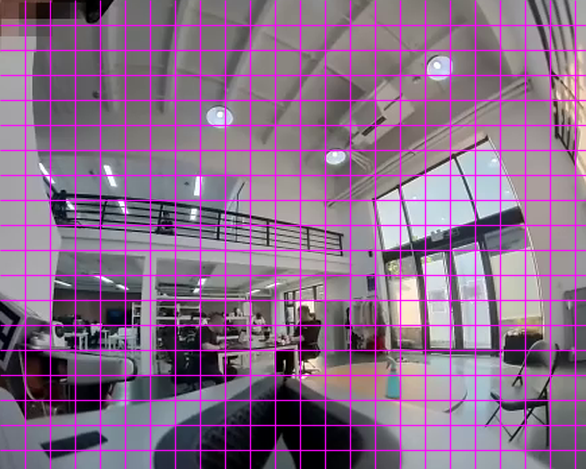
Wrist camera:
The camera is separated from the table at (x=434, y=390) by 0.7 m.
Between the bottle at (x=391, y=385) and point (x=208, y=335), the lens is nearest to the bottle at (x=391, y=385).
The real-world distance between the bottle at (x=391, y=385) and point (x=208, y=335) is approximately 2.1 m.
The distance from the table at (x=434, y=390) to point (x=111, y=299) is 8.9 m.
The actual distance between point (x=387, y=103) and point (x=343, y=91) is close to 1.1 m.
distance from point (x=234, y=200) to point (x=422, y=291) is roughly 5.5 m
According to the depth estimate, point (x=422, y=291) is 4.0 m from the camera.
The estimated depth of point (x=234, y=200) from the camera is 6.1 m.
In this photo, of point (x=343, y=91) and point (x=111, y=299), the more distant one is point (x=111, y=299).
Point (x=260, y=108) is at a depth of 4.7 m.
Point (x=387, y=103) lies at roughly 3.6 m from the camera.
